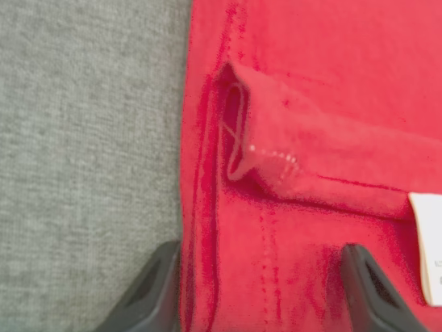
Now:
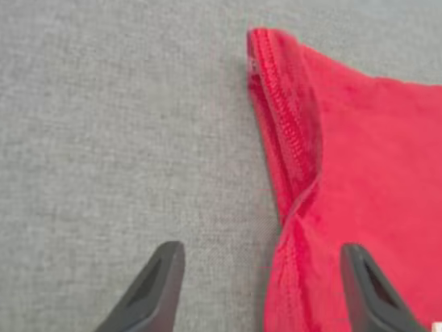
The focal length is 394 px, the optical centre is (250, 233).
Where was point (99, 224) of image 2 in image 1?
[4, 112]
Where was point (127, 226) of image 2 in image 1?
[52, 120]
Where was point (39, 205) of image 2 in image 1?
out of view
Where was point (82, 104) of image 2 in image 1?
out of view
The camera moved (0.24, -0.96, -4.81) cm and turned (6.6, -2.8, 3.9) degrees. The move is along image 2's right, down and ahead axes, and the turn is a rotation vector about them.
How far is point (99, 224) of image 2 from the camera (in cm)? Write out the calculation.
Same point in image 1: (4, 112)
Lens distortion: too large to triangulate
Depth by eye ≈ 13.6 cm
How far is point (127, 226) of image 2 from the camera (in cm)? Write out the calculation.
Same point in image 1: (52, 120)
Lens distortion: small
With the camera's turn undone = (52, 120) rotated by (-6.6, 2.8, -3.9) degrees = (75, 182)
Parallax in x = 75 - 127 = -52 px
Pixels from centre = 75 - 250 = -175 px
Depth = (focal length · move right - pixels from centre · move ahead) / parallax = (394 · 0.24 - (-175) · (-4.81)) / (-52) = (94.56 - 841.75) / (-52) = -747.19 / (-52) = 14.4 cm
